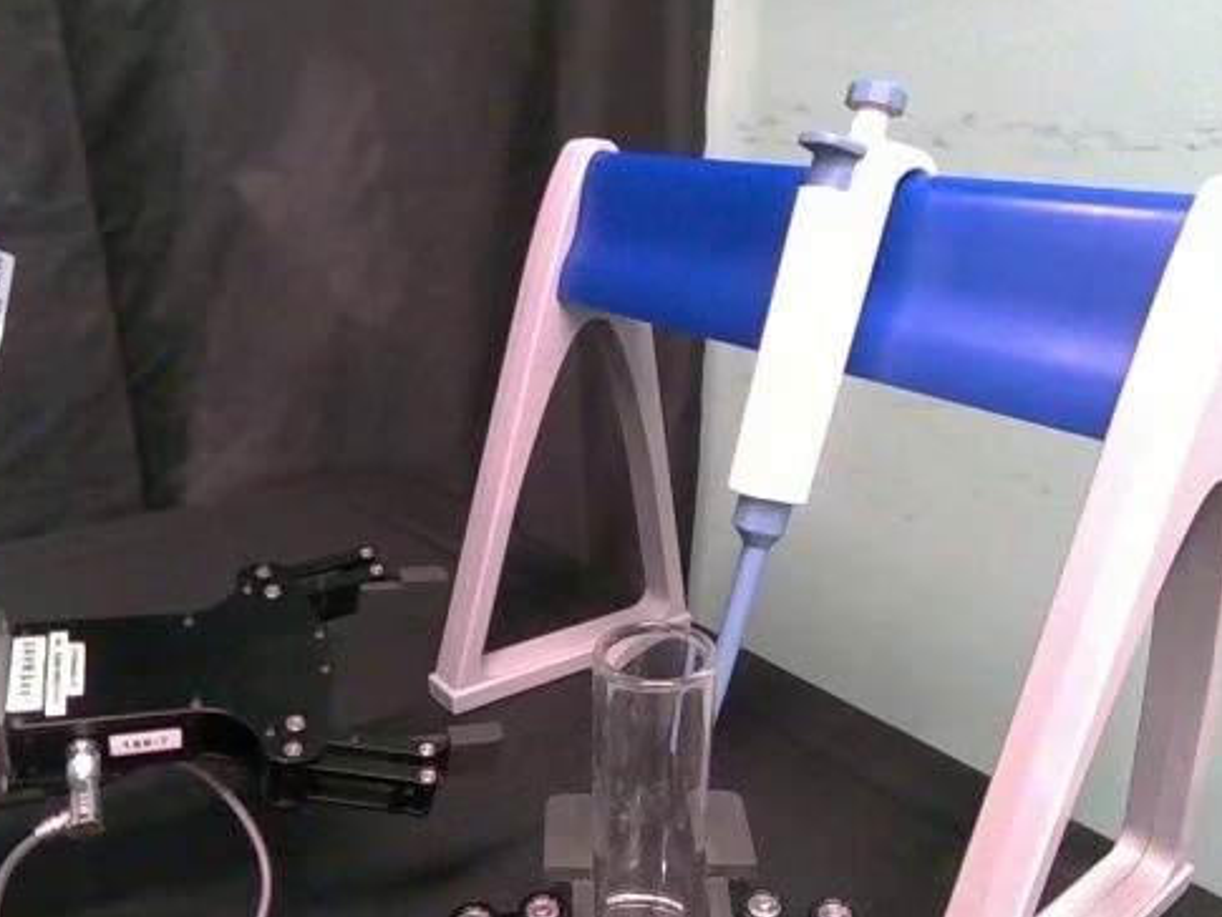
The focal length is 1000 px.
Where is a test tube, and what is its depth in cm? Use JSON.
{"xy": [651, 666], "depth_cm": 14.5}
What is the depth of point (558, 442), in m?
0.916
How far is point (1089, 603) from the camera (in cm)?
26.6
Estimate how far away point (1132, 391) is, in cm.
26.0
